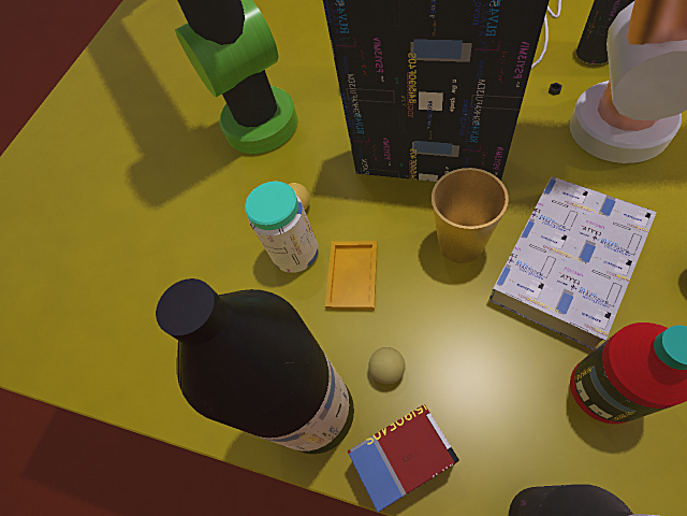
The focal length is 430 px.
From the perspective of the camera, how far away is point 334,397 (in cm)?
36.6

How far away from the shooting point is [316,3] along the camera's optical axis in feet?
2.782

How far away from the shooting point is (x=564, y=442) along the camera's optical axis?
43.4 centimetres

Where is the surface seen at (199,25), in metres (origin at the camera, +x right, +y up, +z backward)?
(-0.171, 0.275, -0.515)

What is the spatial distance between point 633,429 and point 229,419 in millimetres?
401

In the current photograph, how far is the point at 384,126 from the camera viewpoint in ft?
1.757

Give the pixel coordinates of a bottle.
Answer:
[254,366]

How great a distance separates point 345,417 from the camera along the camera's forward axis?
1.404ft

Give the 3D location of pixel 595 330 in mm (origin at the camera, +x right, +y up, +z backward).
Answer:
(258, -74, -446)

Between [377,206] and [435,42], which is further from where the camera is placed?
[377,206]

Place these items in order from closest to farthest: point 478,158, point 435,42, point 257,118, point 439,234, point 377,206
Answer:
point 435,42 < point 439,234 < point 478,158 < point 377,206 < point 257,118

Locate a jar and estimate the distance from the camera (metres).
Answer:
[281,226], 0.476 metres

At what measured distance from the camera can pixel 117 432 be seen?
4.404ft

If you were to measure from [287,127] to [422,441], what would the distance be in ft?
1.581

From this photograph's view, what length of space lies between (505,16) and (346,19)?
0.146 m

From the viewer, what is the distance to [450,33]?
40.9cm

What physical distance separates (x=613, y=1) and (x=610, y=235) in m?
0.332

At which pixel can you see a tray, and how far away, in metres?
(352,275), 0.553 metres

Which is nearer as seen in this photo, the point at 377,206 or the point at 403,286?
the point at 403,286

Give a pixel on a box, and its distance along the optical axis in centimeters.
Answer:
(402, 457), 39.0 centimeters

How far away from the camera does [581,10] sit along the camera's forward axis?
727mm
